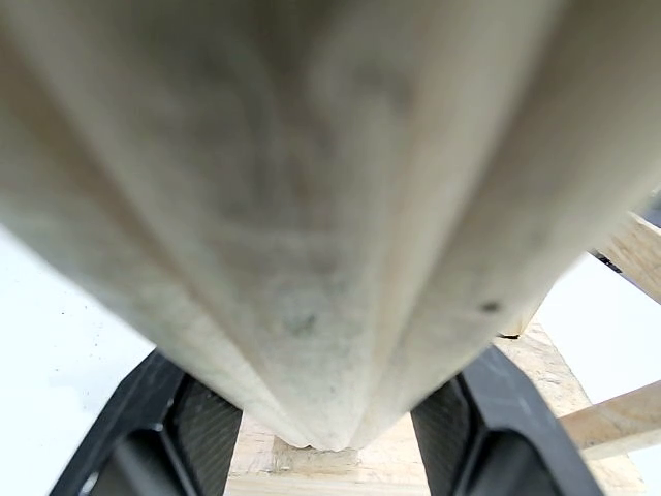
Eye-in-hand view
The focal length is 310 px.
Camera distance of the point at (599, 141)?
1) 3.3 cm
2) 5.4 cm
1) 3.3 cm
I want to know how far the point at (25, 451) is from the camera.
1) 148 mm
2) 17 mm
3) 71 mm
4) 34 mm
1) 148 mm
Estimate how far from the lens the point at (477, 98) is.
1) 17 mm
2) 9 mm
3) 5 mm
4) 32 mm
4) 32 mm
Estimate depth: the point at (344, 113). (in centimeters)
3.2 cm
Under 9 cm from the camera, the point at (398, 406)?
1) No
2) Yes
2) Yes
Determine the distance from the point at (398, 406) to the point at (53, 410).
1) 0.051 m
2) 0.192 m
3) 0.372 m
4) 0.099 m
2) 0.192 m
